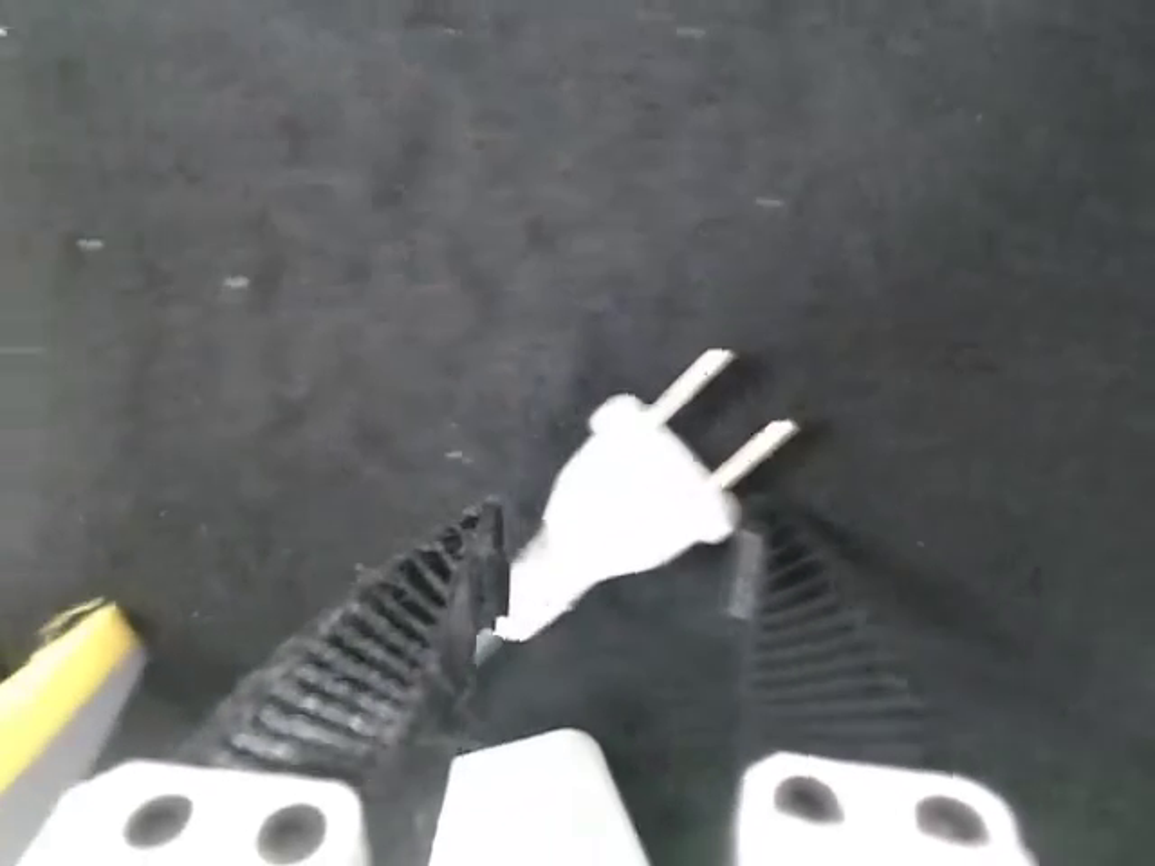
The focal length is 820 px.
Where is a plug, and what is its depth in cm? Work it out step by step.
Position in the image: (634, 498)
Edges: (588, 418), (661, 564)
Span in pixels = sqrt((661 - 588)^2 + (564 - 418)^2) = 163 px
True span: about 2.4 cm
Depth = focal length * true span / span in pixels = 820 * 2.4 / 163 = 12.1 cm
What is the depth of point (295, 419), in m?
0.133
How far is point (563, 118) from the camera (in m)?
0.113
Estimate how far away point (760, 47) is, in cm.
10.5
